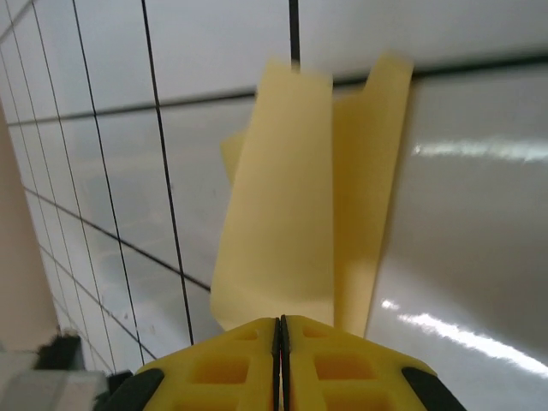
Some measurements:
1. How far is the surface at [157, 261] from where the picture was taken? A rough figure will do.
23 cm
2. Can you tell how far the surface at [18, 265] is from the camera? A rough figure will do.
60 cm
3. From the camera, how far is the surface at [208, 374]? A rough figure will do.
7 cm
4. When you look at this picture and think about how far things are from the camera, which would you say is nearer, the surface at [437, 199] or the surface at [152, 225]?
the surface at [437, 199]
5. How far apart are the surface at [437, 199] and the surface at [514, 148] in real space, point to point? A rough figure will do.
2 cm
